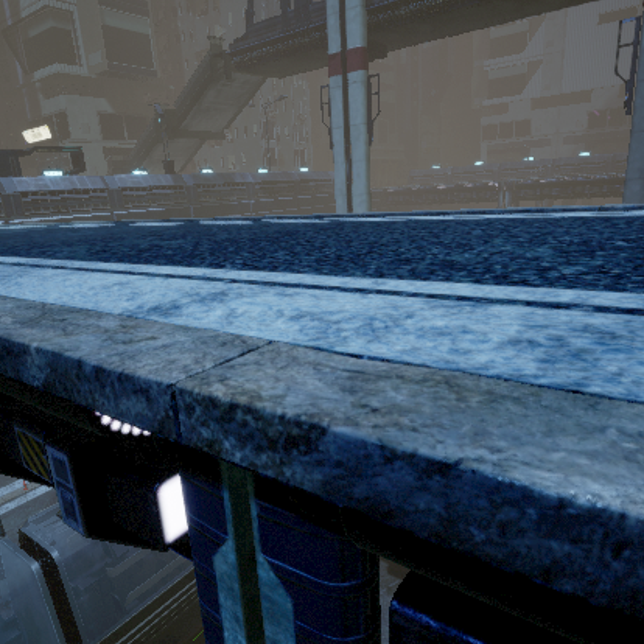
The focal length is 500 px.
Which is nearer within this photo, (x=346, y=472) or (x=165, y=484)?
(x=346, y=472)

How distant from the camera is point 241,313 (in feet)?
4.92

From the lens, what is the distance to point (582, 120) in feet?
257

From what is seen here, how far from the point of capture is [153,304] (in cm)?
173

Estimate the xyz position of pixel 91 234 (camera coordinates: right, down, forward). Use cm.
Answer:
(-273, -103, 580)

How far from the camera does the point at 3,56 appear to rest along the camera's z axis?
49.5 metres

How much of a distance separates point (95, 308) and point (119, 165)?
45.1m

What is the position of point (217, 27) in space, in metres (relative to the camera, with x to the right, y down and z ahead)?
(-13.03, -36.04, 61.81)

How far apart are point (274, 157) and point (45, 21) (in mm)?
26342

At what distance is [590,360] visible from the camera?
3.18ft

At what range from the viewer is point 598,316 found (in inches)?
47.2

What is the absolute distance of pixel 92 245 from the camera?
13.8 feet

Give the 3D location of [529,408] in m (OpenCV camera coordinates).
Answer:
(0.29, 0.12, 0.70)

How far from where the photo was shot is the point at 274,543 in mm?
1846

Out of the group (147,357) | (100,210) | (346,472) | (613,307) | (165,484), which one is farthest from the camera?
(100,210)

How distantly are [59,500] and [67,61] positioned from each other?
180 ft

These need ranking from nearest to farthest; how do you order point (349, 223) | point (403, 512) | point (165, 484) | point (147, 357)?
point (403, 512), point (147, 357), point (165, 484), point (349, 223)

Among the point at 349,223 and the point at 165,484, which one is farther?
the point at 349,223

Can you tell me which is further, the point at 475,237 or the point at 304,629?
the point at 475,237

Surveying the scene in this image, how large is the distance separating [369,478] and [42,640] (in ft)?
49.3

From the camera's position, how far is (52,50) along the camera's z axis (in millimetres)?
45610

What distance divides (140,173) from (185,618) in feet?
91.2

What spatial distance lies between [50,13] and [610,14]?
241ft
